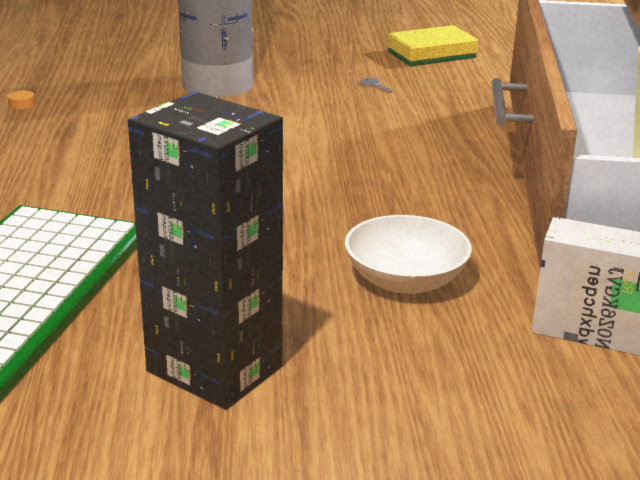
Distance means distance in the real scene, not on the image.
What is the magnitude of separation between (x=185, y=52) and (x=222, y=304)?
63.3 centimetres

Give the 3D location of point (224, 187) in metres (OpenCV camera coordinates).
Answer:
(-0.060, -0.033, 0.648)

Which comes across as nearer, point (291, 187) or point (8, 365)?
point (8, 365)

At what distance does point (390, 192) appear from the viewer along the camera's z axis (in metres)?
1.04

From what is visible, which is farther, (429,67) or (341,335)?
(429,67)

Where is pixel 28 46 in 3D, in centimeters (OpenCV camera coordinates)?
(-39.7, -26.3, 141.2)

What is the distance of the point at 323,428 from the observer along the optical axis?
712 millimetres

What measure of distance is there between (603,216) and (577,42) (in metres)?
0.44

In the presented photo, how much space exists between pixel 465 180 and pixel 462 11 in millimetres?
612

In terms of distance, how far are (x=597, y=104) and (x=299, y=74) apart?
1.235ft

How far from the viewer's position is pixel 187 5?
121.6 centimetres

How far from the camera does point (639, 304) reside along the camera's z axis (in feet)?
2.55

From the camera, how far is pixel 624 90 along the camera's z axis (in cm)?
123.2

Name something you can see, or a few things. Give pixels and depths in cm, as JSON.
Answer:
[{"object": "box", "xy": [209, 243], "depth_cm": 66.9}, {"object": "cap", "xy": [21, 99], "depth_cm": 120.8}]

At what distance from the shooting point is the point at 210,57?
123.5 centimetres

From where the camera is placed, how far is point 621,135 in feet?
3.69

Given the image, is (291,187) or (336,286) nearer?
(336,286)

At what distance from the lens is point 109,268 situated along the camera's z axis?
874mm
